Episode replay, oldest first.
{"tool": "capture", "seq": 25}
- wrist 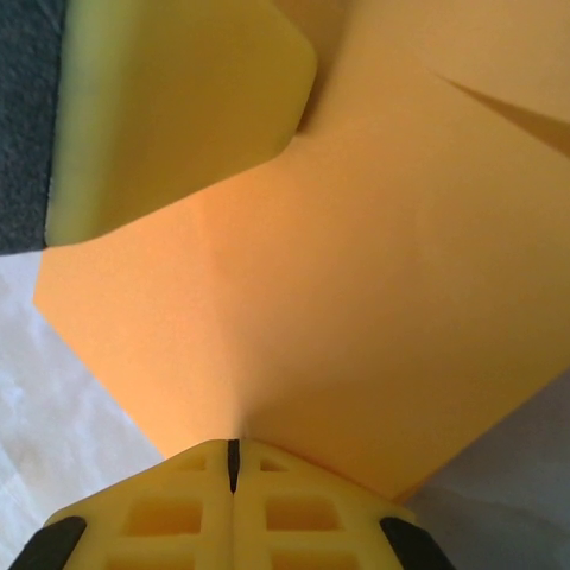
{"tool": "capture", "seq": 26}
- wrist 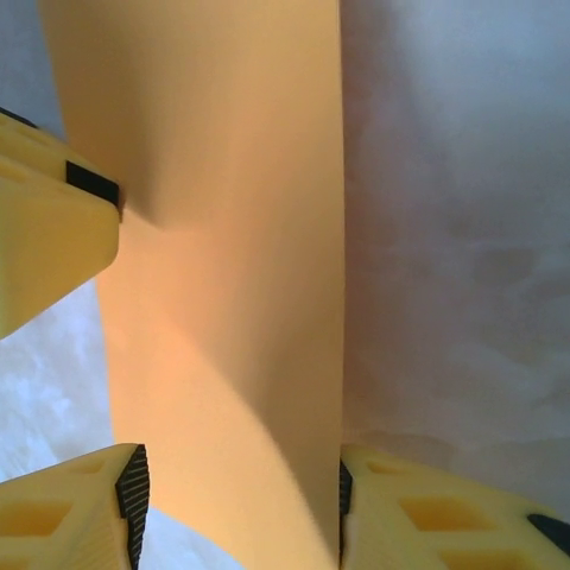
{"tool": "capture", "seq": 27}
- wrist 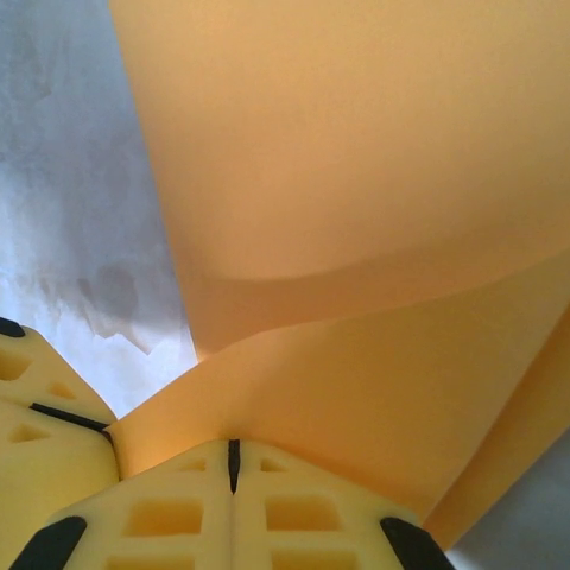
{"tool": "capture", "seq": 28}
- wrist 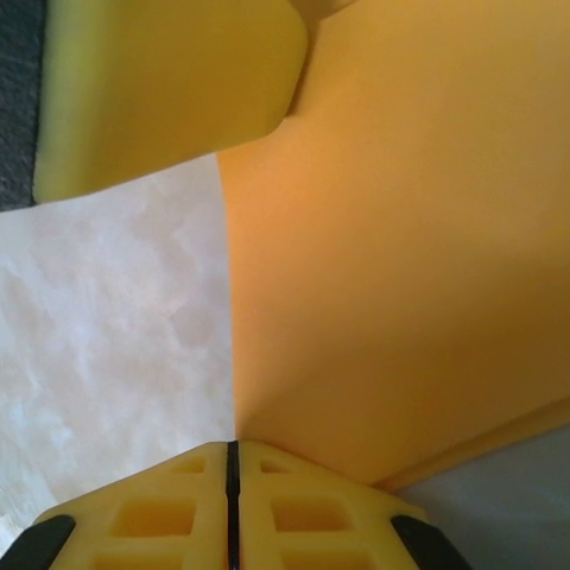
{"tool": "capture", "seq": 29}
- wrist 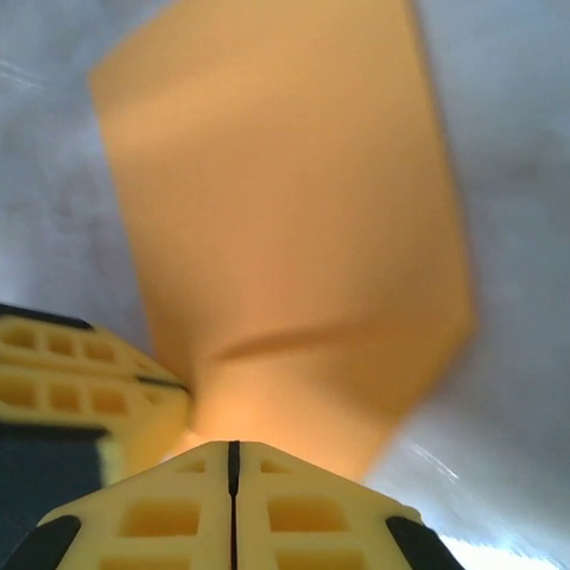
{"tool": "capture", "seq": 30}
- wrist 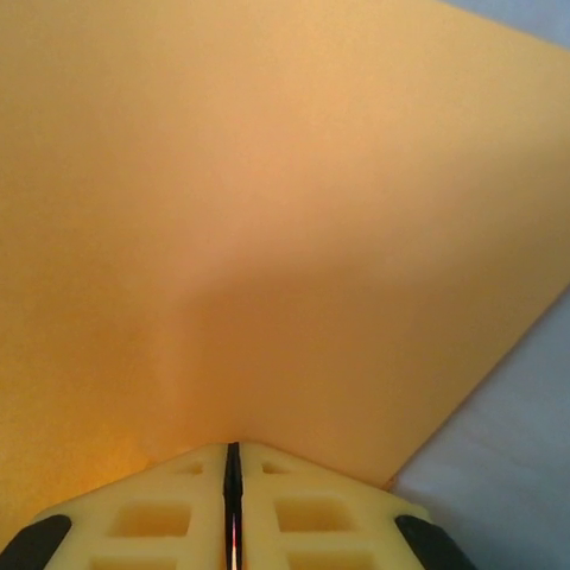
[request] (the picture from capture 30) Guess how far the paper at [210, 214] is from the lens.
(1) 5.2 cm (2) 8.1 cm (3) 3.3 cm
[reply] 2
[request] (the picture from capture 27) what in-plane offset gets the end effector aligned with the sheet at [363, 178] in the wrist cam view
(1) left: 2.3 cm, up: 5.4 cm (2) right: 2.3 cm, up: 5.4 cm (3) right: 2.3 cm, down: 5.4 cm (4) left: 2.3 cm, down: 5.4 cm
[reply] 2
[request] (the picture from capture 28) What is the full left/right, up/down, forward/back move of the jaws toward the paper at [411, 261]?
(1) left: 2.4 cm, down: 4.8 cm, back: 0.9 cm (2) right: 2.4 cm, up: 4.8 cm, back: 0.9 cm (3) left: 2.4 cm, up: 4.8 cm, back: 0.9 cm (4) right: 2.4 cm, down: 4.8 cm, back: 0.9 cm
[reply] 2
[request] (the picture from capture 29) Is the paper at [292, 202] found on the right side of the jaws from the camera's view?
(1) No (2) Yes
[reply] 2
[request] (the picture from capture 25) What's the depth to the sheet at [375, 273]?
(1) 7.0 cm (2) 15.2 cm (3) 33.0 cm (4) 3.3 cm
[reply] 1
